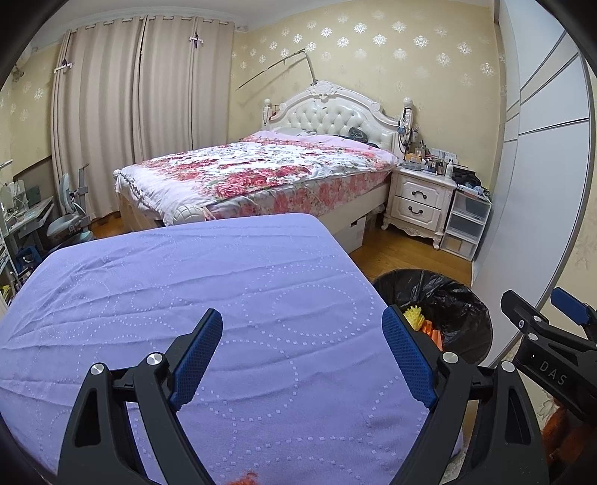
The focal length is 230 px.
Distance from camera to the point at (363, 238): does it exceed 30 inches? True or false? true
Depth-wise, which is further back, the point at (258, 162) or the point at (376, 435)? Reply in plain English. The farther one is the point at (258, 162).
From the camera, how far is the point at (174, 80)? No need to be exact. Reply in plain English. 74 inches, roughly.
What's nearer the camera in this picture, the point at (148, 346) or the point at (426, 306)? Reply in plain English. Going with the point at (148, 346).
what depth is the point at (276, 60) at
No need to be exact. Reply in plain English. Maybe 87 inches.
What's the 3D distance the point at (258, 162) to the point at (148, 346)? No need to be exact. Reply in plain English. About 41 inches.
